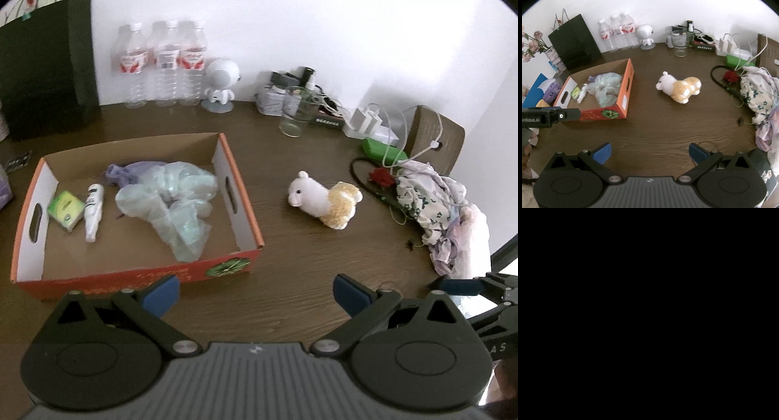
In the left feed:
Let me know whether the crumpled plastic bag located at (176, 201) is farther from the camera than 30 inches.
no

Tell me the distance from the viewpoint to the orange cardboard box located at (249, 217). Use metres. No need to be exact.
roughly 0.30 metres

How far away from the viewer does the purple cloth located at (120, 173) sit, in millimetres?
roughly 335 millimetres

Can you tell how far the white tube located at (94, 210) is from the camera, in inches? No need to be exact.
roughly 12 inches

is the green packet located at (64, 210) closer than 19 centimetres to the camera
no

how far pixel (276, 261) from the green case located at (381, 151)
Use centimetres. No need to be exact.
roughly 46 centimetres

